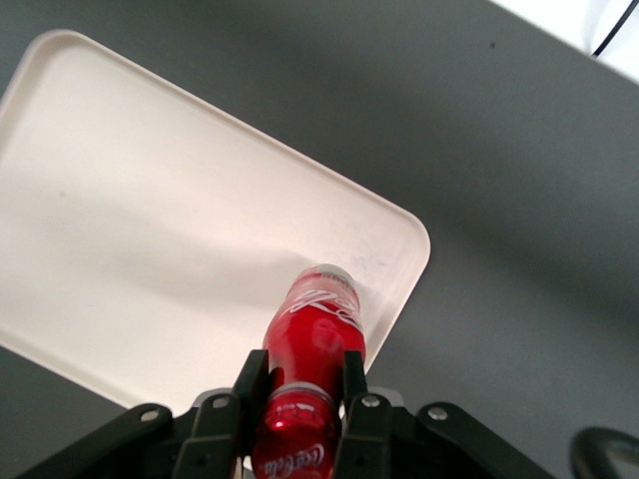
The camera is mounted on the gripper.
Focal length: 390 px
**From the camera, how far is the coke bottle located at 315,325? Measure in mm.**
160

**Point to a cream tray, then give the depth in mm.**
150,200, 341 millimeters

